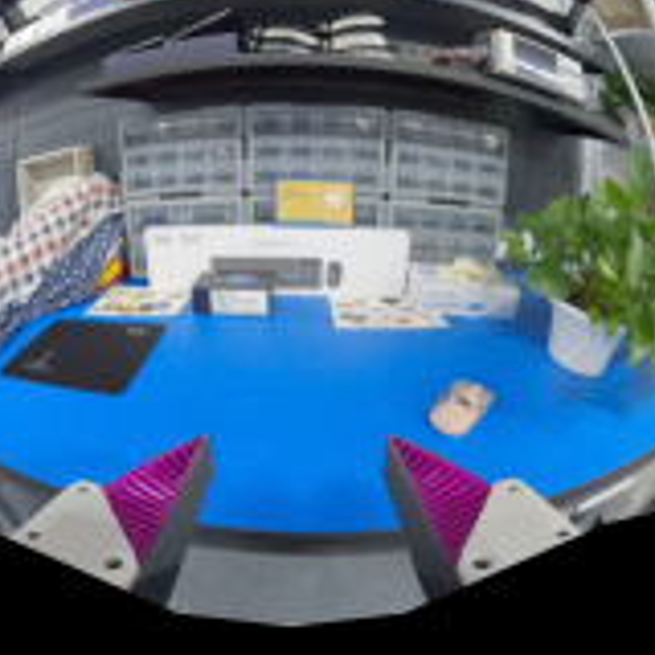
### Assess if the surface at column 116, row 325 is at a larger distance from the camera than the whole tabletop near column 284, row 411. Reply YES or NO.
YES.

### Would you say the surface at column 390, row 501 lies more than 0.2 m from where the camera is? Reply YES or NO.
YES.

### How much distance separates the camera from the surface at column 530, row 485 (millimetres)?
About 305 mm.

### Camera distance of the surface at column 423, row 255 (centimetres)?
About 76.8 cm.

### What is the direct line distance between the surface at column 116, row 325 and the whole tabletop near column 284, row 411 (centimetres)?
About 38.2 cm.

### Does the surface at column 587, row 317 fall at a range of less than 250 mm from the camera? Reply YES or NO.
NO.

